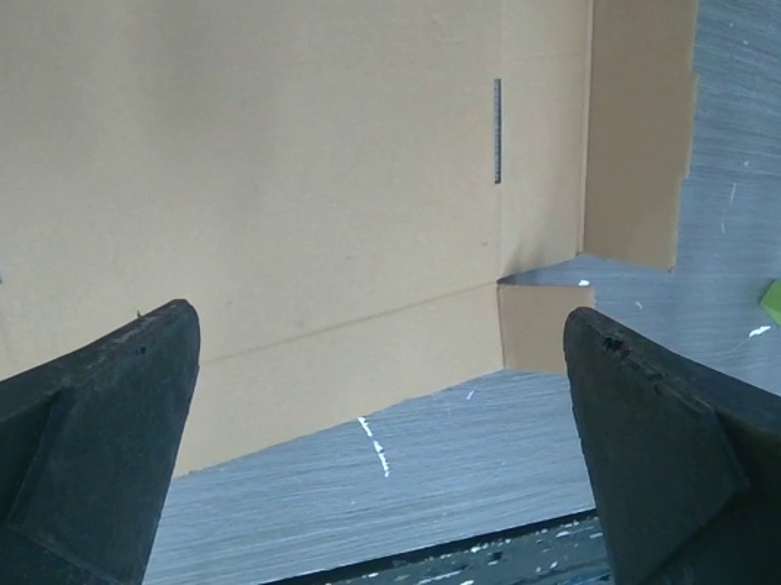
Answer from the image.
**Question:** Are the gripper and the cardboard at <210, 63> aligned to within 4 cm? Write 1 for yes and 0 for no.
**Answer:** 0

